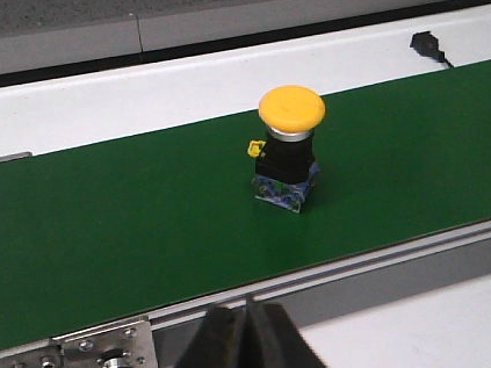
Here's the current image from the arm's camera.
- Can you estimate how wide the yellow button located at (293, 109) actually is?
- 3.7 centimeters
- From where this photo was taken, how far away is the yellow button located at (293, 109)?
- 32.0 centimeters
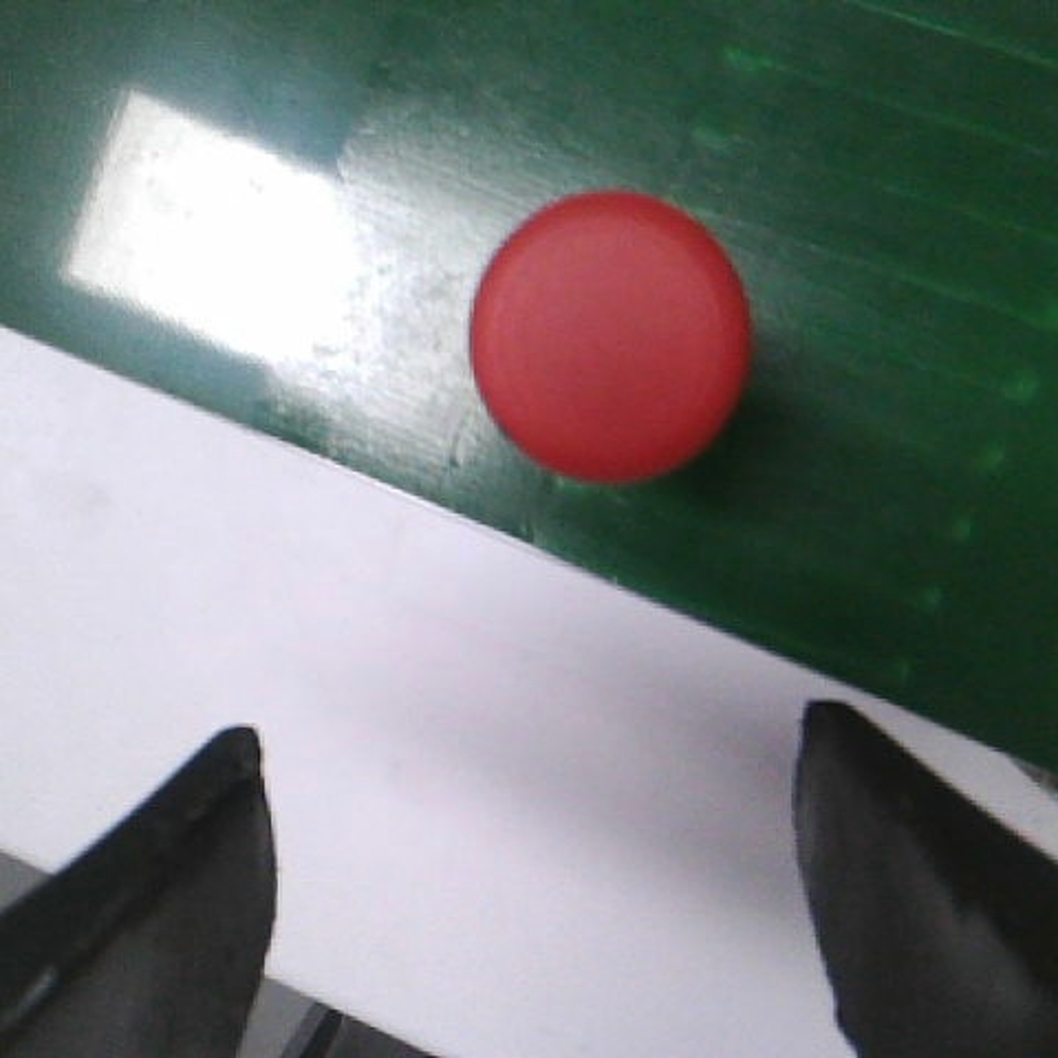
- Can you estimate how wide the round red-capped push button actually is?
- 2.6 centimeters
- From where this photo was taken, how far away is the round red-capped push button?
- 9.7 centimeters
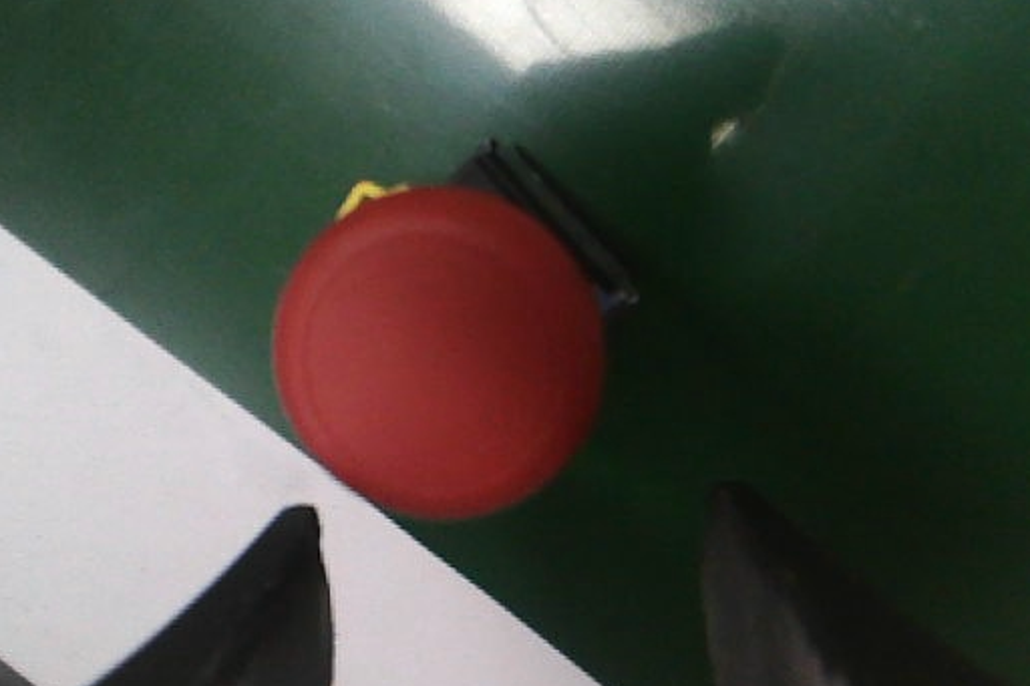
- Can you estimate how wide the red button actually is?
- 3.8 centimeters
- From where this photo was taken, how far away is the red button?
- 10.9 centimeters
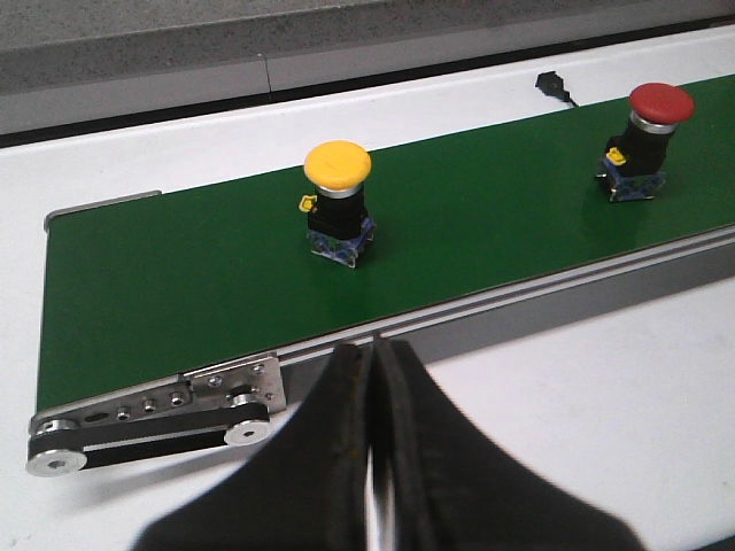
- From where this photo was taken, how far away is the round red-capped push button located at (662, 103)?
- 34.8 centimeters
